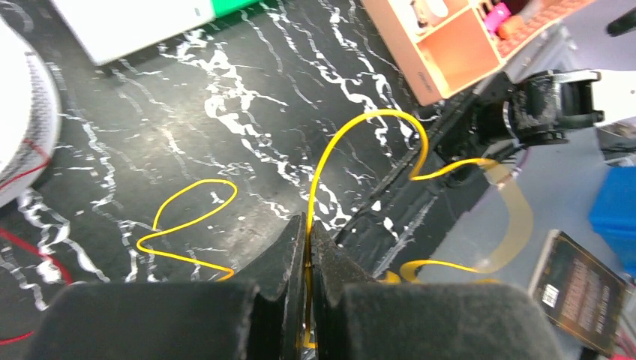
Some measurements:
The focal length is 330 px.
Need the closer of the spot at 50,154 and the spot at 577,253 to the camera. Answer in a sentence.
The spot at 50,154 is closer to the camera.
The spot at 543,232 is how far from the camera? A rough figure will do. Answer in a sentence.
I'd say 558 mm.
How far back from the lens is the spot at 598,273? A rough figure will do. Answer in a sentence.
It's 584 mm away.
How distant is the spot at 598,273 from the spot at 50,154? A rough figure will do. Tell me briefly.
Around 837 mm.
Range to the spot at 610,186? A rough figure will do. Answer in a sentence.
The depth is 615 mm.
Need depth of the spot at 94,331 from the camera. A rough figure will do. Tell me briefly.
31 mm.
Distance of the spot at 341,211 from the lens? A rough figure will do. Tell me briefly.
407 mm.
